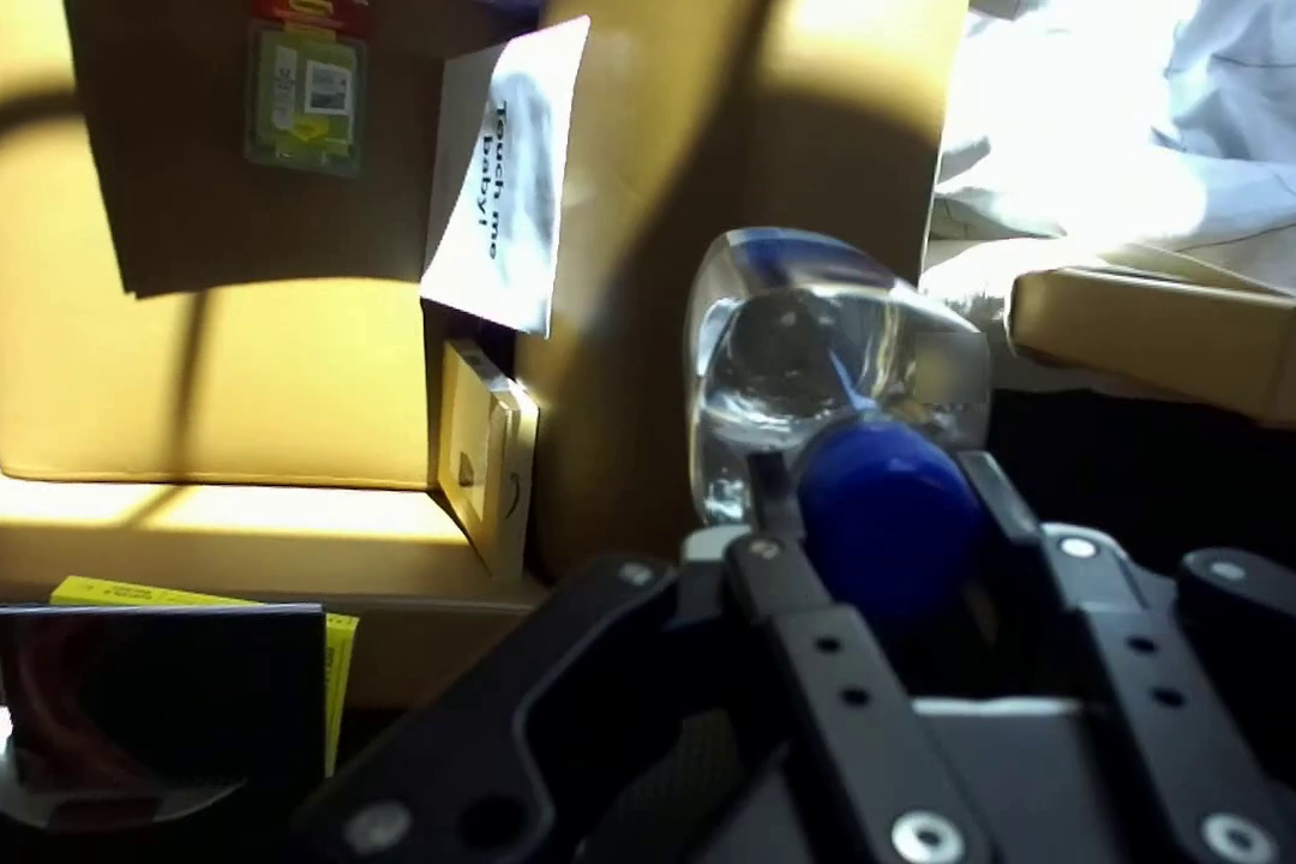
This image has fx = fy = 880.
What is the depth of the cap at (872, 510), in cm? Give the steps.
Actual size ≈ 3.4 cm
Edges: (808, 459), (965, 584)
Apparent size = sqrt((965 - 808)^2 + (584 - 459)^2) = 201 px
Depth = focal length * actual size / apparent size = 880 * 3.4 / 201 = 14.9 cm
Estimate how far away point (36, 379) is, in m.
0.846
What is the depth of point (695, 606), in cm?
12.2
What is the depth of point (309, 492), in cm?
94.3
